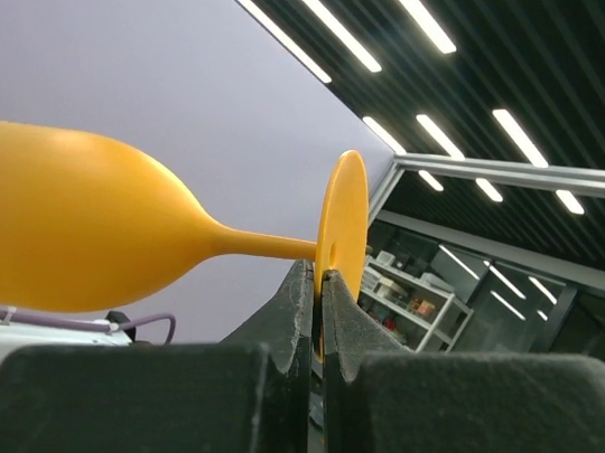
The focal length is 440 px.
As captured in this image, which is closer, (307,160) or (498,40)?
(307,160)

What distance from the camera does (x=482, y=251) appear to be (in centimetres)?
500.8

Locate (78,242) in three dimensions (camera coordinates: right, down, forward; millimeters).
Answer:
(-76, 5, 151)

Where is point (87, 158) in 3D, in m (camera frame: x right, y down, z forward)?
(-0.078, -0.025, 0.161)

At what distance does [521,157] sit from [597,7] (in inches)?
58.27

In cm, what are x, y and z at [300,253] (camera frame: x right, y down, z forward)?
(0.0, 1.0, 15.9)

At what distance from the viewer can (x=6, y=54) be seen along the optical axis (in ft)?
2.24

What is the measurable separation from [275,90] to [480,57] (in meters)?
2.08

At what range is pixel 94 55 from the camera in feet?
2.40

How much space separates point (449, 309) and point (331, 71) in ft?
9.59

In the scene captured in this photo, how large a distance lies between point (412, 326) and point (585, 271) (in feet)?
6.27

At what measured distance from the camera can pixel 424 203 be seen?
5.36 metres

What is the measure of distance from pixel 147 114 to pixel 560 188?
713 mm

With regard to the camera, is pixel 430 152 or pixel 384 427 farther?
pixel 430 152

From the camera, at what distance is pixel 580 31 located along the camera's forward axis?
1.94 m

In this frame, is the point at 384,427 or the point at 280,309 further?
the point at 280,309

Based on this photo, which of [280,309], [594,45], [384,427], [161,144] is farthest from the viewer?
[594,45]

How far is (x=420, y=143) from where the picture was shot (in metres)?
3.97

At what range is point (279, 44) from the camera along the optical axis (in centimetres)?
85.0

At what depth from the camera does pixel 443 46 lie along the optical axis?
2527mm

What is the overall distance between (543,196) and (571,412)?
4130mm

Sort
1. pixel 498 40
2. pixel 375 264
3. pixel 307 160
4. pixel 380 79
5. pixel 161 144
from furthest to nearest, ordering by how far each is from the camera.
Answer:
pixel 375 264 → pixel 380 79 → pixel 498 40 → pixel 307 160 → pixel 161 144

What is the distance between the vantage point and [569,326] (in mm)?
4345
